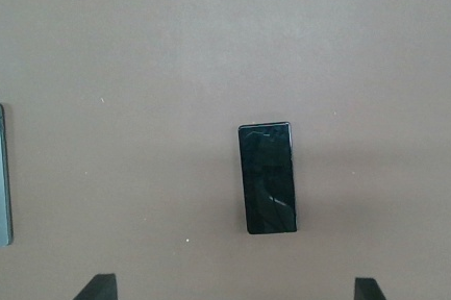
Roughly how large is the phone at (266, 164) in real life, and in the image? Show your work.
True size ≈ 15.4 cm
Opposite edges: (264, 124), (271, 232)
Apparent size = √((271 - 264)² + (232 - 124)²) = 108 px
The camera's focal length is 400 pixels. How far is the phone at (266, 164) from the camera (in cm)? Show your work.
Depth = focal length × true size / apparent size = 400 × 15.4 / 108 = 57.0 cm
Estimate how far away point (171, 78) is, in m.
0.556
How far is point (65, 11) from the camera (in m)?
0.547
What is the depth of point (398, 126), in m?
0.556
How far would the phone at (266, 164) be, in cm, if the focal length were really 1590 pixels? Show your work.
Depth = focal length × true size / apparent size = 1590 × 15.4 / 108 = 226.7 cm
